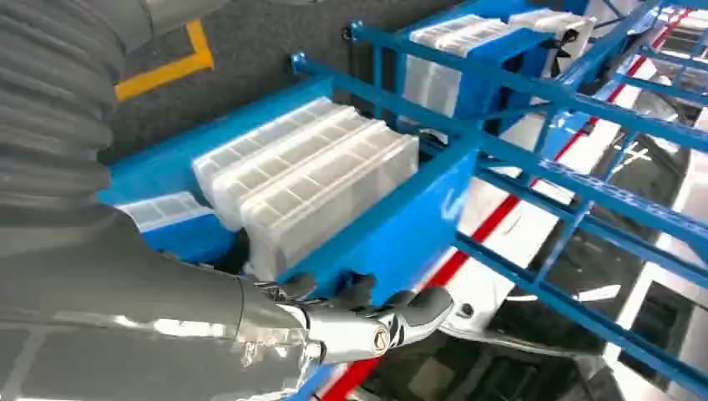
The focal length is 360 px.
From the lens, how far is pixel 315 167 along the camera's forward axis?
5.3 centimetres

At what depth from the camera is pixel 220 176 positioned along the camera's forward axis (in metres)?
0.052

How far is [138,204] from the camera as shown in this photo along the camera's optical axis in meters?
0.053

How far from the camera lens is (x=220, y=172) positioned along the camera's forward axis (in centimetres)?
5.2

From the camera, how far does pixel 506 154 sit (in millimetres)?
51

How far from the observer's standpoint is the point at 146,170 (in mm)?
52

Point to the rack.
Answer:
[402, 226]

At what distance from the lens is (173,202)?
0.178 ft

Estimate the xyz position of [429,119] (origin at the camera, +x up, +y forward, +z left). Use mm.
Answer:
(13, 57, -12)

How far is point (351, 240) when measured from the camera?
0.039 metres
